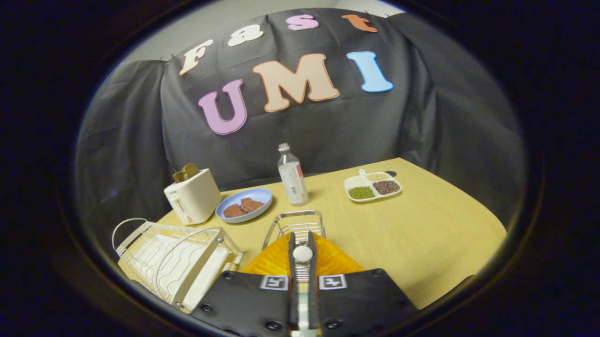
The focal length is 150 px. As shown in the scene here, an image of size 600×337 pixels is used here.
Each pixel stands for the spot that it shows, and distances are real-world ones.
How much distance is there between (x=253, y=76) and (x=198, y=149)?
1.896 feet

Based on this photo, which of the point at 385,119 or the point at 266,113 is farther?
the point at 266,113

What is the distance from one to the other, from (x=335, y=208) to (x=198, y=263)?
348mm

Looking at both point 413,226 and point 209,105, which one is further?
point 209,105

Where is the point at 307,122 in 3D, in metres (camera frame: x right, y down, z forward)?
(0.019, -0.277, 0.678)

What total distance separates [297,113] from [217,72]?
609mm

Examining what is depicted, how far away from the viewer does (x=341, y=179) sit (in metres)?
0.560

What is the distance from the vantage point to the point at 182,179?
44.7 cm

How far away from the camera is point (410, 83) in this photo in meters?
0.499

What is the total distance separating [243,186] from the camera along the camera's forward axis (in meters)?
0.841

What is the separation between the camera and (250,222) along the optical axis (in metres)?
0.408

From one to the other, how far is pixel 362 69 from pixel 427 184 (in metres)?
0.668

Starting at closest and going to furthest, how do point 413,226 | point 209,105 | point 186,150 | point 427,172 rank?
1. point 413,226
2. point 427,172
3. point 209,105
4. point 186,150

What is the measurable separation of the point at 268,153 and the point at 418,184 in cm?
67.0

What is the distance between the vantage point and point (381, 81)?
54.8 centimetres

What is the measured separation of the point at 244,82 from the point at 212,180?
23.42 inches

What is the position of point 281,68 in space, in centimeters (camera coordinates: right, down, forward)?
(-10.6, -61.2, 58.7)

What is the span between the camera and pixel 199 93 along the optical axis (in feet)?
2.115

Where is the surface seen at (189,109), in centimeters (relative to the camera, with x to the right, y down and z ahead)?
(-71.6, -47.2, 67.7)

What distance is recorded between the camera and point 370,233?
270 mm

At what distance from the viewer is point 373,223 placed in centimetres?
29.6

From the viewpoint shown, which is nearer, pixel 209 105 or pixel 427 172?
pixel 427 172

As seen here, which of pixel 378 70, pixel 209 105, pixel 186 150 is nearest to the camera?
pixel 378 70
